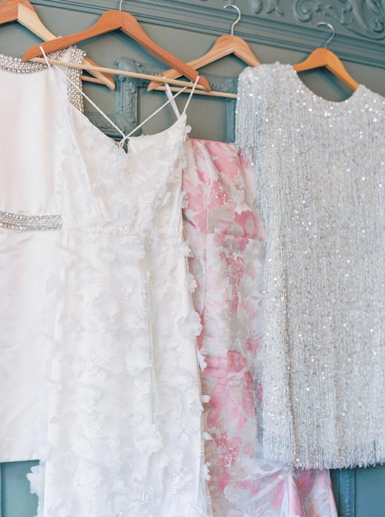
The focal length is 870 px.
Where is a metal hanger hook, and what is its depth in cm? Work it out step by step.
Pixel: (237, 18)
Opposite edges: (233, 3), (233, 35)
Apparent size = 35 − 3 = 32 px
Real size ≈ 8.0 cm
Distance = focal length × real size / apparent size = 870 × 8.0 / 32 = 217.5 cm
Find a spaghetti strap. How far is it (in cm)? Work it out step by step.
Pixel: (80, 91)
Opposite edges: (39, 48), (123, 135)
Apparent size = √((123 − 39)² + (135 − 48)²) = 121 px
Real size ≈ 27.9 cm
Distance = focal length × real size / apparent size = 870 × 27.9 / 121 = 200.6 cm
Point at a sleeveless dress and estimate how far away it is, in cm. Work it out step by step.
Pixel: (121, 335)
Opposite edges: (107, 137), (124, 516)
Apparent size = √((124 − 107)² + (516 − 137)²) = 379 px
Real size ≈ 83.1 cm
Distance = focal length × real size / apparent size = 870 × 83.1 / 379 = 190.8 cm
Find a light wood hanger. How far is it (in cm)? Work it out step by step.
Pixel: (218, 53)
Opposite edges: (147, 88), (244, 40)
Apparent size = √((244 − 147)² + (88 − 40)²) = 108 px
Real size ≈ 26.8 cm
Distance = focal length × real size / apparent size = 870 × 26.8 / 108 = 215.9 cm
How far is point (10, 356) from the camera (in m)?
1.91
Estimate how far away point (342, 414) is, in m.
2.11
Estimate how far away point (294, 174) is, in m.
2.13
